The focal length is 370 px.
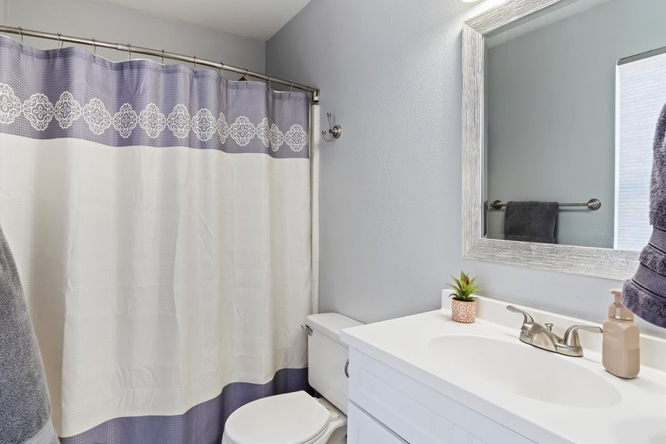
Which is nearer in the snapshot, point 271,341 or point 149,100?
point 149,100

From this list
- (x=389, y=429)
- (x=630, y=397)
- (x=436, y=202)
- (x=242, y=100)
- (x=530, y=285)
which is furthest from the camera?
(x=242, y=100)

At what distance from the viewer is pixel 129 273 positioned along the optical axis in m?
1.49

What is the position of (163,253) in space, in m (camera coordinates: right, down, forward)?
(-0.73, 0.13, 1.56)

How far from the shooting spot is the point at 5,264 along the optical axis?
3.12ft

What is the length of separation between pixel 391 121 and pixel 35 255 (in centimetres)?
150

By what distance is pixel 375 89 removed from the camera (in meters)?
1.60

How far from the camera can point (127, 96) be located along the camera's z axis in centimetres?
150

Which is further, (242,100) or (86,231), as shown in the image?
(242,100)

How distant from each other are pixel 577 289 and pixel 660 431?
0.41m

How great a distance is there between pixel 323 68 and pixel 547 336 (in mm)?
1551

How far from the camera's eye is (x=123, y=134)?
4.91 ft

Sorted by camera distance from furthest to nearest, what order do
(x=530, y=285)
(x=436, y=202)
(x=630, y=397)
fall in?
(x=436, y=202)
(x=530, y=285)
(x=630, y=397)

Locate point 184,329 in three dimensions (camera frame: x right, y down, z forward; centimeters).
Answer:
(-65, 46, 159)

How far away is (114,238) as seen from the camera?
1471 mm

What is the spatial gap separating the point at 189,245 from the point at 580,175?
4.68ft

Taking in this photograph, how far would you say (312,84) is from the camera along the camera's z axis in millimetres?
2035

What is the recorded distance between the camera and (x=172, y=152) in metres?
1.56

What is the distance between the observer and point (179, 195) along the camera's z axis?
61.3 inches

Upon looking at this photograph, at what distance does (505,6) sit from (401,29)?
1.40 ft

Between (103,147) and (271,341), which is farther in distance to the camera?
(271,341)

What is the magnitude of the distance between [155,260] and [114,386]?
20.7 inches

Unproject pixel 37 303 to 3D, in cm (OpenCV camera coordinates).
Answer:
(-115, 32, 137)
